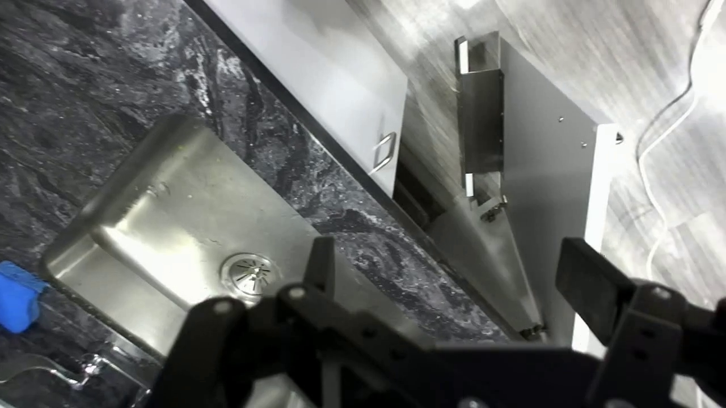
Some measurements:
The point at (341, 170) appears at a camera distance of 478 mm.
Checking the point at (236, 185) against the point at (608, 136), the farther from the camera turns out to be the point at (236, 185).
The distance between the lens and the point at (296, 278) is 784 mm.
In this image, the depth of the point at (454, 213) is roughly 1411 mm.
Straight-line distance, the point at (454, 213) to the point at (236, 185): 891 mm.
Along the camera's viewing axis, the point at (136, 115) is 475 mm out.
The point at (5, 117) is at a depth of 490 mm.
